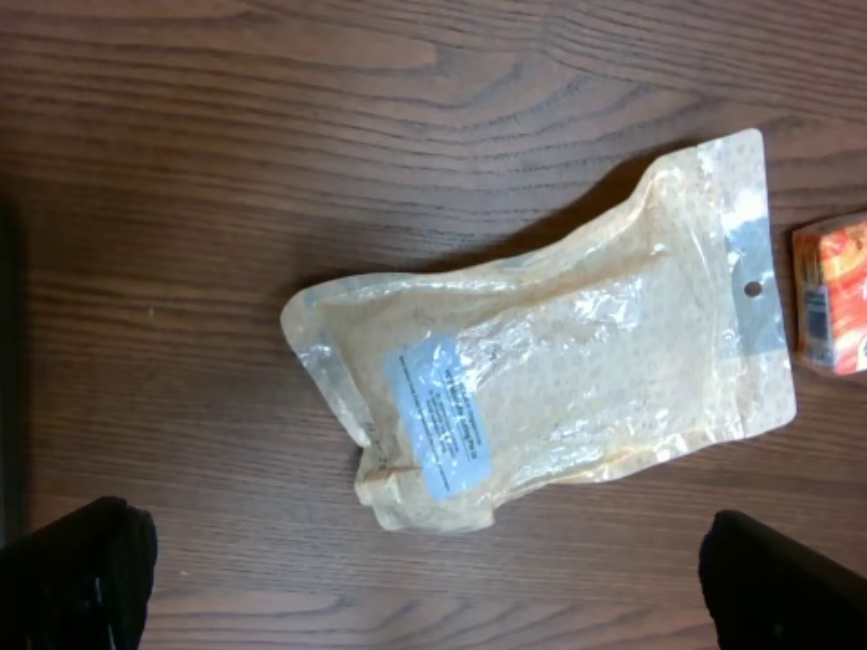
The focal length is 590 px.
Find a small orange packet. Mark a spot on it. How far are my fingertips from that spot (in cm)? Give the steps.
Where the fingertips would meet: at (415, 533), depth ≈ 9.5 cm
Small orange packet: at (858, 251), depth ≈ 28.0 cm
Forward = object depth − fingertip depth = 28.0 − 9.5 = 18.5 cm
Right of the fingertips ≈ 21.2 cm
Down from the fingertips ≈ -7.0 cm
Straight-line distance = √(forward² + right² + down²) = √(18.5² + 21.2² + (-7.0)²) = 29.0 cm
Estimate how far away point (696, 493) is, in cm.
33.2
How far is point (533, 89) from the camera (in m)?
0.270
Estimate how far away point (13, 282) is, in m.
0.263
